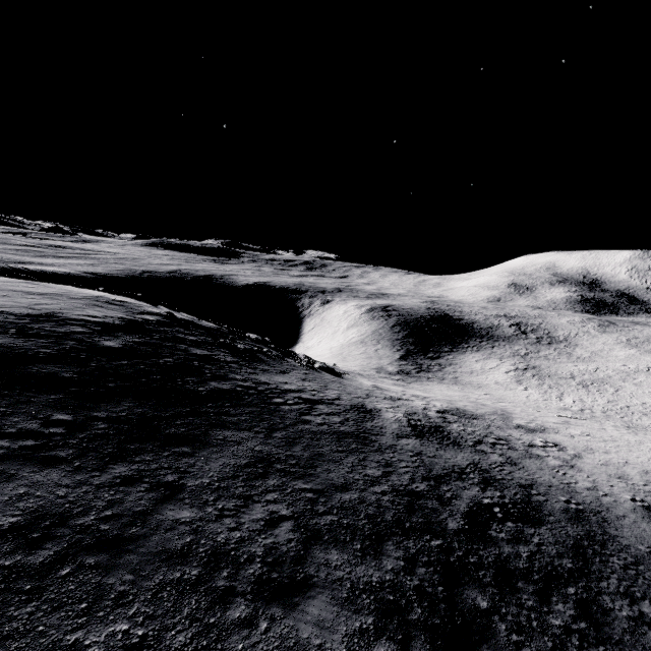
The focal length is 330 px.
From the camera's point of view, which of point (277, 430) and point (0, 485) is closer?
point (0, 485)

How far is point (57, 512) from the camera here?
25.3ft

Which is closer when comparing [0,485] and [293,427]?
[0,485]

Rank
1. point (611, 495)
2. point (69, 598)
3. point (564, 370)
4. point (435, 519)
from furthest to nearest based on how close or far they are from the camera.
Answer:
point (564, 370) → point (611, 495) → point (435, 519) → point (69, 598)

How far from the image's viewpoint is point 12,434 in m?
9.46

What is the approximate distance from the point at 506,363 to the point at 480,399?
2451 cm

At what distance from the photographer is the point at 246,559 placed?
803 centimetres

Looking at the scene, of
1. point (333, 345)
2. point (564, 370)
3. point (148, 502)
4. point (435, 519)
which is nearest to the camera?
point (148, 502)

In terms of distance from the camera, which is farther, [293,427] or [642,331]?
[642,331]

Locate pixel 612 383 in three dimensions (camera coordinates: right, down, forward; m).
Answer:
(44.44, 9.05, 50.34)

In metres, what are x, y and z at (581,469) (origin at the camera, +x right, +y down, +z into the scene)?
(14.53, 8.17, 18.48)

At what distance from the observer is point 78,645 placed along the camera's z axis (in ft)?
18.4

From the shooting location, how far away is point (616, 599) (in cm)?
1020

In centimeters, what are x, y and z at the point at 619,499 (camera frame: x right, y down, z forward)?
(1446, 857, 1598)

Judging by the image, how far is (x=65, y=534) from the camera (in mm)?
7277

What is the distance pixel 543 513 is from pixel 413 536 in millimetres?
7169

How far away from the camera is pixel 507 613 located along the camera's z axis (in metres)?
8.77

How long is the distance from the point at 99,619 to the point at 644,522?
67.7 feet

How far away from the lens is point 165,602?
6.63 meters

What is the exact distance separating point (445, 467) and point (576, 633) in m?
6.90

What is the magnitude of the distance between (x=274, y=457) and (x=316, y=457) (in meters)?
1.84

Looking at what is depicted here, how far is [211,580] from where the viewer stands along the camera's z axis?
7320 mm

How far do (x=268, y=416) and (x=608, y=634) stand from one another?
12.8m
